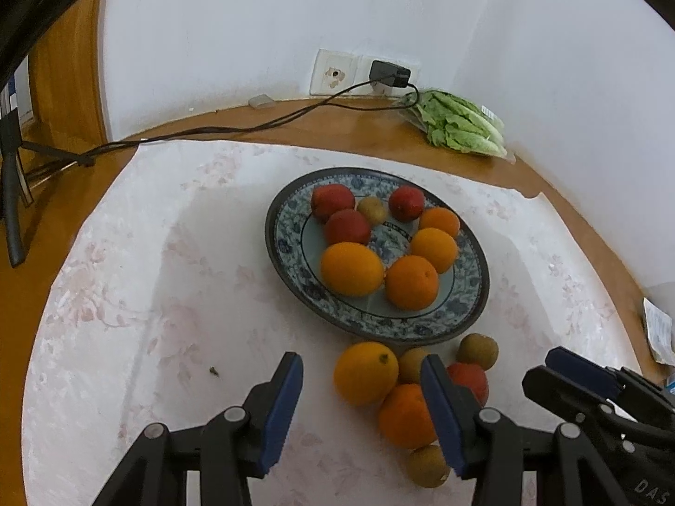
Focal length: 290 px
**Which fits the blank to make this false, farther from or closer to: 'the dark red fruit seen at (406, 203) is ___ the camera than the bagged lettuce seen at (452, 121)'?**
farther from

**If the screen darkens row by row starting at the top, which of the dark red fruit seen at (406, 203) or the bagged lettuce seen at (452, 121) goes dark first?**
the bagged lettuce

